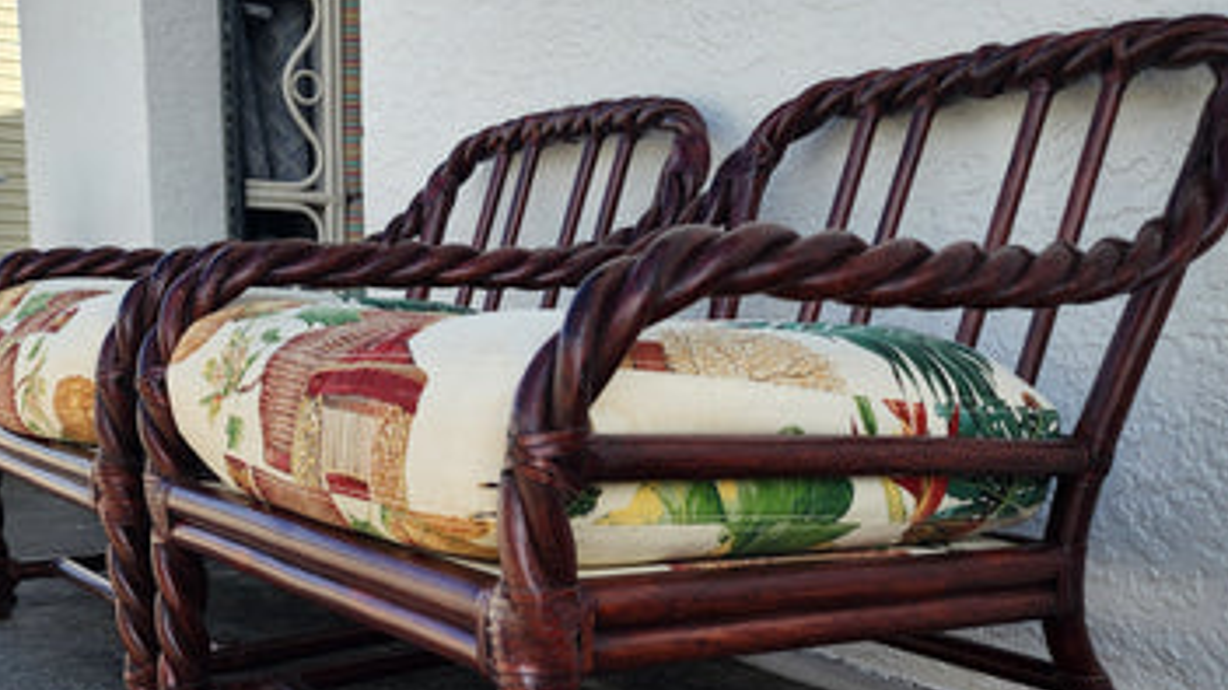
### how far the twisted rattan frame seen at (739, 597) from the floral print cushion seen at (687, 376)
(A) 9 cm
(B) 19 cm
B

